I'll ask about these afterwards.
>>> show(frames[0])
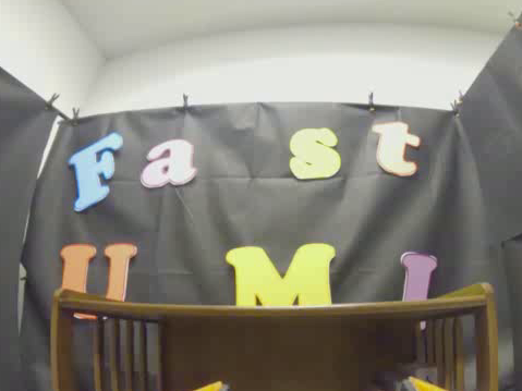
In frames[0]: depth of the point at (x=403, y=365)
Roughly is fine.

529 mm

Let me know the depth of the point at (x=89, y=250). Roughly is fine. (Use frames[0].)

1124 mm

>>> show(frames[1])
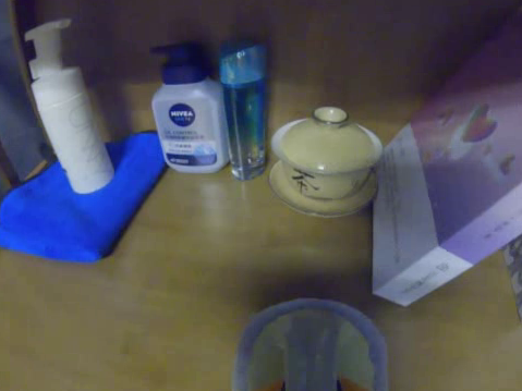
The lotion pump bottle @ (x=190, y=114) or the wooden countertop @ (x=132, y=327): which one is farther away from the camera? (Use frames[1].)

the lotion pump bottle

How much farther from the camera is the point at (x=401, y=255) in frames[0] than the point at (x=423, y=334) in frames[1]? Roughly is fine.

863 mm

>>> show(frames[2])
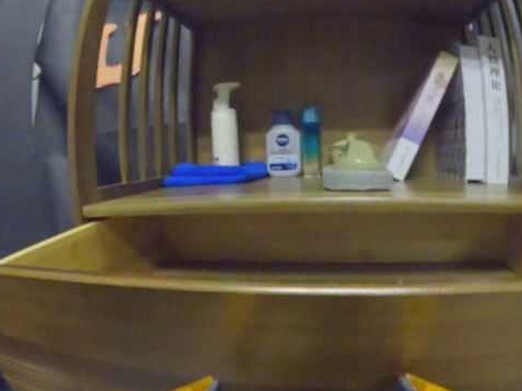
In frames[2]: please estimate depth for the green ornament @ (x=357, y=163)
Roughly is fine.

342 mm

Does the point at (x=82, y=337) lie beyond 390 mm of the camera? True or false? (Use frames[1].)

false

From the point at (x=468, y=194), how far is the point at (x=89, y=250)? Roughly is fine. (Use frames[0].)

1380 mm

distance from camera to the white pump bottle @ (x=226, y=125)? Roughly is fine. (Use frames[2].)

597 mm

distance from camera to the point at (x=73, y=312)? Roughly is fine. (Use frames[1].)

206 mm

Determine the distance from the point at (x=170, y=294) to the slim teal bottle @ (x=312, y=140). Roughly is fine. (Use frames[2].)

510 mm

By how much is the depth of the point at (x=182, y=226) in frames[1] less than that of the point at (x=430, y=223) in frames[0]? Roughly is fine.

823 mm

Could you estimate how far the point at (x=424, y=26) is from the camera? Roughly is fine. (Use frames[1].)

202 mm

